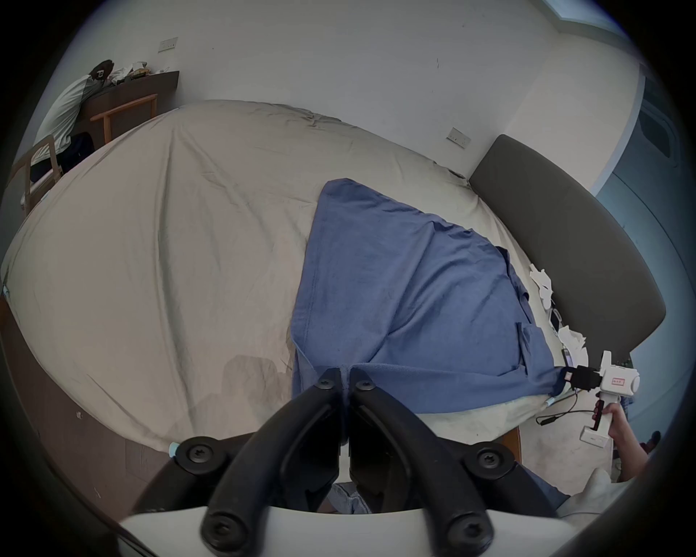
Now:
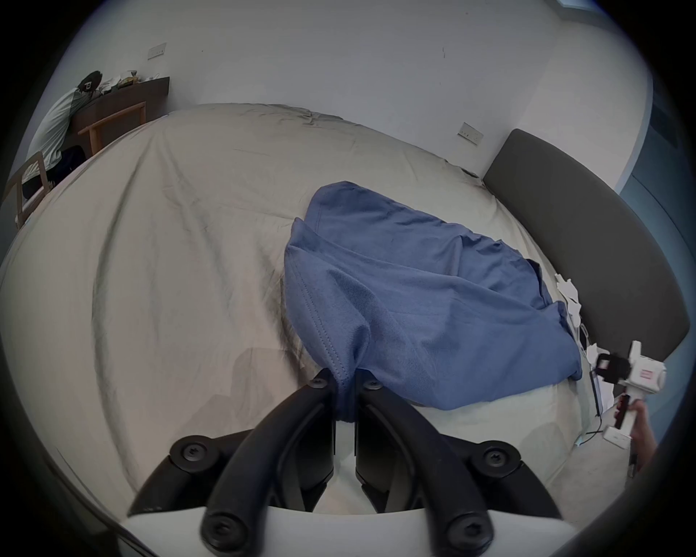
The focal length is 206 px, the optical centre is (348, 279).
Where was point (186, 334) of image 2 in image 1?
[242, 266]
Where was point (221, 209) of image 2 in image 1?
[255, 192]
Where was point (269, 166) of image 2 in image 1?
[286, 163]
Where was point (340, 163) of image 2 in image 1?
[341, 163]
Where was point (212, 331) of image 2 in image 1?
[261, 265]
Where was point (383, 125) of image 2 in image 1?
[377, 128]
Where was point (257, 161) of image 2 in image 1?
[276, 158]
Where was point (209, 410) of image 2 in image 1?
[258, 311]
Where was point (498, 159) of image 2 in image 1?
[484, 162]
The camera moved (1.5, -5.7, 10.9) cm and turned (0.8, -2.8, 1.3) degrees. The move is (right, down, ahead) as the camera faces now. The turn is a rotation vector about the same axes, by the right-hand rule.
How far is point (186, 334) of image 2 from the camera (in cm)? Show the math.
Match in image 1: (242, 266)
Lens distortion: too large to triangulate
Depth: about 13.7 cm
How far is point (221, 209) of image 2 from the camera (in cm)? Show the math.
Match in image 1: (255, 192)
Lens distortion: too large to triangulate
Depth: about 23.7 cm
